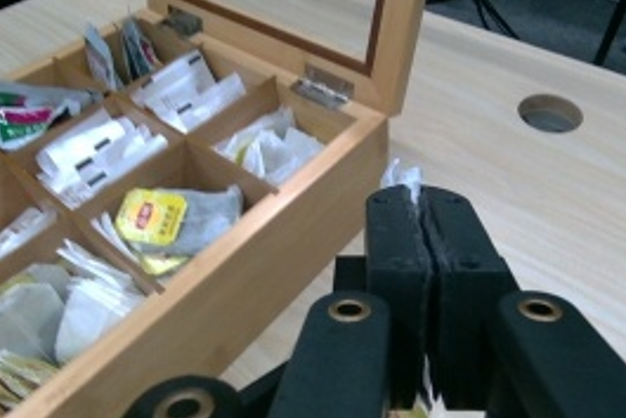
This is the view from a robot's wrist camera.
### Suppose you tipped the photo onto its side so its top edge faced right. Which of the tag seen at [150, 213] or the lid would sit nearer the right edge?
The lid.

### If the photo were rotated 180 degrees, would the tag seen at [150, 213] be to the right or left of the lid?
Right.

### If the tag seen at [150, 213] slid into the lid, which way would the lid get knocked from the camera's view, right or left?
Right.

